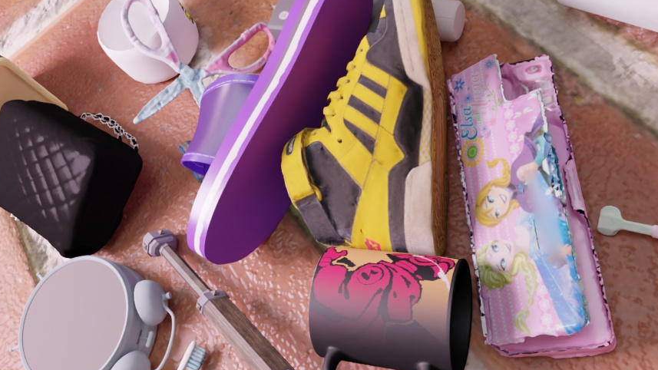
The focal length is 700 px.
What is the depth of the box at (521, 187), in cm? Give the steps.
Edge pixels: (489, 55), (556, 358)
Physical size ≈ 22.7 cm
Apparent size = √((556 - 489)² + (358 - 55)²) = 310 px
Depth = focal length × physical size / apparent size = 700 × 22.7 / 310 = 51.3 cm
